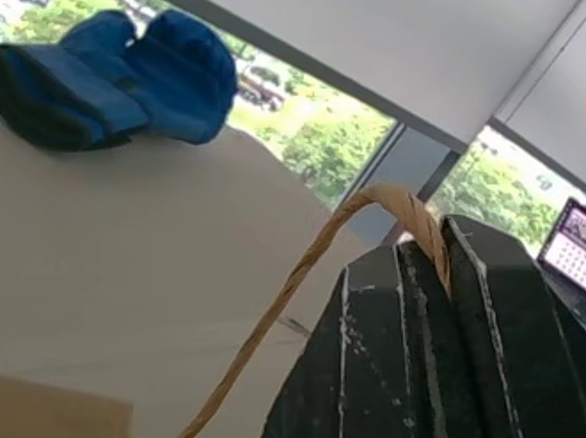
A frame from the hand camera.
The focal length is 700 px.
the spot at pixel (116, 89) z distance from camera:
0.624m
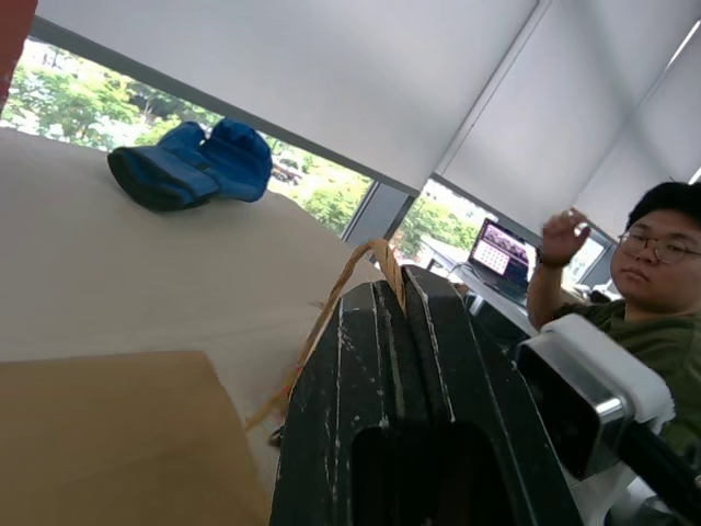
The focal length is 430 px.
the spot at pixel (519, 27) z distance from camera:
1.359m
